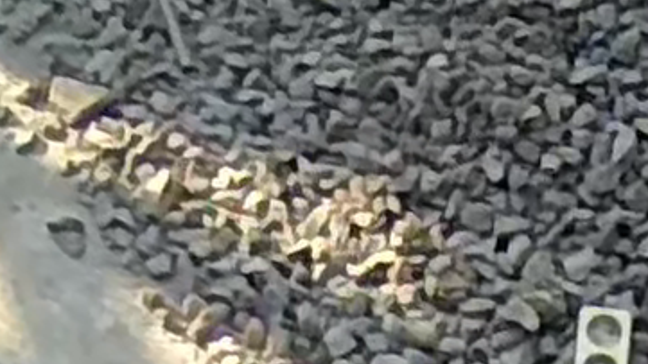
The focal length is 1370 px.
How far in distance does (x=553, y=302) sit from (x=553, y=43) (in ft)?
1.051

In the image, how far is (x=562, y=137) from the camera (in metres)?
1.604

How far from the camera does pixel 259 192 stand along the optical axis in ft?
5.772

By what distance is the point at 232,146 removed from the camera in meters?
1.819

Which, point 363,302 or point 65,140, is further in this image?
point 65,140

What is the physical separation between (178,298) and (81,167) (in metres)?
0.259

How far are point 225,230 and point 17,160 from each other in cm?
31.7

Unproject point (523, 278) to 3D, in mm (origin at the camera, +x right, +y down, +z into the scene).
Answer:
(233, 113, 1591)

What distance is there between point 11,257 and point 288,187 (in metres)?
0.361

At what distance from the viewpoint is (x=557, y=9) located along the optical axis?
5.463ft

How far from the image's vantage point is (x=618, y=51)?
64.04 inches

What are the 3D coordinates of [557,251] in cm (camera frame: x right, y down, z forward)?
(27.3, 8.2, 159.1)

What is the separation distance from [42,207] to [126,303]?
204mm

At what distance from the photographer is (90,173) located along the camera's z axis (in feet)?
5.973

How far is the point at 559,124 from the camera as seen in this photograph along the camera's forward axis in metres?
1.614

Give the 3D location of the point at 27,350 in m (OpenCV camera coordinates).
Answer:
(-0.355, 0.203, 1.652)

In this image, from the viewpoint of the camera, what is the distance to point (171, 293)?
1.689m

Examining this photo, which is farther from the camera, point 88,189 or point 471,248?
point 88,189

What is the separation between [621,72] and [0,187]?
0.816 meters

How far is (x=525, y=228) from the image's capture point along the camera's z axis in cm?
161.0
